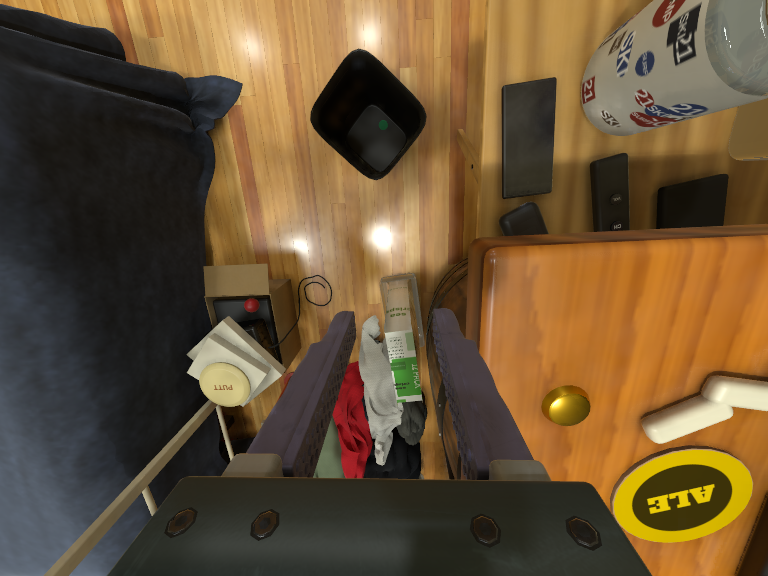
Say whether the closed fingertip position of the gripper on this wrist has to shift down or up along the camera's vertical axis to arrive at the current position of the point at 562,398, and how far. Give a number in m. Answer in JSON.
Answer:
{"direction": "down", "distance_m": 0.053}

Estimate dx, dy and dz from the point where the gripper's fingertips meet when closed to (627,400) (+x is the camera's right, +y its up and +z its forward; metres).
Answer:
(0.159, -0.056, 0.027)

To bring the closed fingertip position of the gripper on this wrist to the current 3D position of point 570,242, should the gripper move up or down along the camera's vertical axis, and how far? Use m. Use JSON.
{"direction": "up", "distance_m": 0.047}

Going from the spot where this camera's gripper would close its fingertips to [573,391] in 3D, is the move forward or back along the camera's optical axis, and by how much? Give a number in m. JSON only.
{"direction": "forward", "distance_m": 0.022}

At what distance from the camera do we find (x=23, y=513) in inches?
30.44

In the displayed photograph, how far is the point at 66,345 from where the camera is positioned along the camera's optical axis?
0.679m

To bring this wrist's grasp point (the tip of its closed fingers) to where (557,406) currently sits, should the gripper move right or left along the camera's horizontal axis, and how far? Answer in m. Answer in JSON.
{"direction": "right", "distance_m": 0.110}

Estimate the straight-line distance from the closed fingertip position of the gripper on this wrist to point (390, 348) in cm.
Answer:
63.3

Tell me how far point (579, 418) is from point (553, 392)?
0.081 ft

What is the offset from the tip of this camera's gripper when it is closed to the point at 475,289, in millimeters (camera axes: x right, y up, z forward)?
(56, 19, 25)

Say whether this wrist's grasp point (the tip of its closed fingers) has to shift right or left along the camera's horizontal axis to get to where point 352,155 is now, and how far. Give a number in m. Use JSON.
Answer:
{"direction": "left", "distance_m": 0.107}

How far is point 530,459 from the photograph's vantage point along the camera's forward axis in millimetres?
69

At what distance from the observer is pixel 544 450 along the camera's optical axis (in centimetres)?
21.0

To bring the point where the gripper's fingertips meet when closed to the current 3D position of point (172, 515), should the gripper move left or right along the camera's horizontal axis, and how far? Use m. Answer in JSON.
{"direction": "left", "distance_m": 0.044}

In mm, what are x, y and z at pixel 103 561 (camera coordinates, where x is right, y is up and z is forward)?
(-809, -788, 824)

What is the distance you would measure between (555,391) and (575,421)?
25 millimetres

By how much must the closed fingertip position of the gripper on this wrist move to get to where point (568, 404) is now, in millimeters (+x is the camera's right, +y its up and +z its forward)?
(117, -57, 23)

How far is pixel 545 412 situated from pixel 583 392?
0.091ft

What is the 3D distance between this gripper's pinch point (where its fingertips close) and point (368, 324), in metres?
1.075

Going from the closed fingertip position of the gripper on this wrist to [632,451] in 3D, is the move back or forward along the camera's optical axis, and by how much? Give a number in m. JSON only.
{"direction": "forward", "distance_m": 0.039}
